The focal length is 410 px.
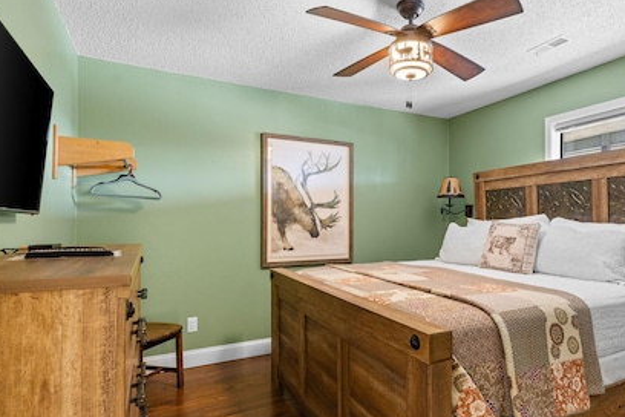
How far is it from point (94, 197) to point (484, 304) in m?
2.94

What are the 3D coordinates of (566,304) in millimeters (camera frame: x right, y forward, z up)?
(1109, 1605, -419)

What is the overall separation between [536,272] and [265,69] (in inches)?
102

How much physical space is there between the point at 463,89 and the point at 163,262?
9.88 feet

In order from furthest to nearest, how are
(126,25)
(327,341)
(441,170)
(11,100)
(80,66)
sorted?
1. (441,170)
2. (80,66)
3. (126,25)
4. (327,341)
5. (11,100)

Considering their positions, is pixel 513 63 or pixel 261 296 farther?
pixel 261 296

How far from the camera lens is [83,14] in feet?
9.02

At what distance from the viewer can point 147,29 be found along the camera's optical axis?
290 centimetres

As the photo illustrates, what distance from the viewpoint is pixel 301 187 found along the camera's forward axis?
3953mm

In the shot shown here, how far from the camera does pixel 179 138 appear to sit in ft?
11.9

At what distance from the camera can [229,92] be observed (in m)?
3.77

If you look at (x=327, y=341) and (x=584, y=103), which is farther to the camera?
(x=584, y=103)

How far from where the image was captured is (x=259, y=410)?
2.62 metres

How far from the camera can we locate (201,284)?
3612 millimetres

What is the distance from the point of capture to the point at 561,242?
244 cm

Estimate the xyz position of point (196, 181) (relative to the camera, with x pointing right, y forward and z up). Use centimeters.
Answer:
(-93, 365, 22)

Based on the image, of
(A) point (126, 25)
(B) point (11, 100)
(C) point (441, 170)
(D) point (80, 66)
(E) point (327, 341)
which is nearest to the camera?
(B) point (11, 100)

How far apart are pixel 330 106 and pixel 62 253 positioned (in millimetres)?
2982

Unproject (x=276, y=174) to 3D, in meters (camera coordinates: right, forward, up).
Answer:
(-0.29, 3.88, 0.31)

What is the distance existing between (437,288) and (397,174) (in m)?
2.59

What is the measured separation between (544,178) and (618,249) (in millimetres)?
1135

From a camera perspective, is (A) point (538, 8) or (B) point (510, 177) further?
(B) point (510, 177)

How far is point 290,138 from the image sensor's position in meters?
3.92
